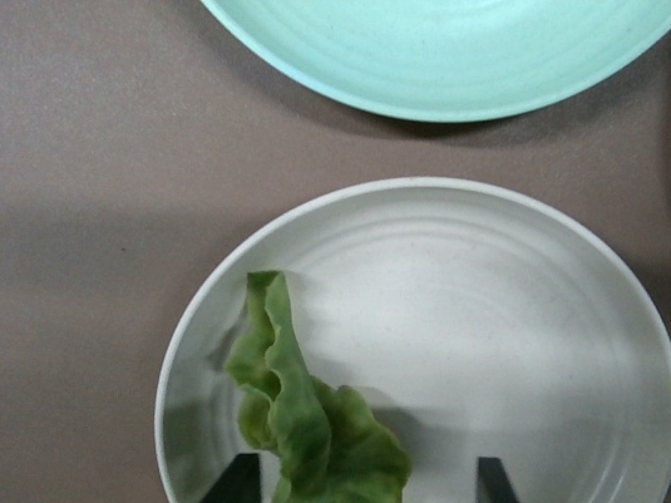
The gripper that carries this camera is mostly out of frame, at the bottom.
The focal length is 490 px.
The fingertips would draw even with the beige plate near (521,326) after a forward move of 3.1 cm.
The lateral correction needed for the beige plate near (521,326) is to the right.
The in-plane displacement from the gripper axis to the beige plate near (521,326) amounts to 5.8 cm to the right and 5.2 cm up.
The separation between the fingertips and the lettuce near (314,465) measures 2.3 cm.
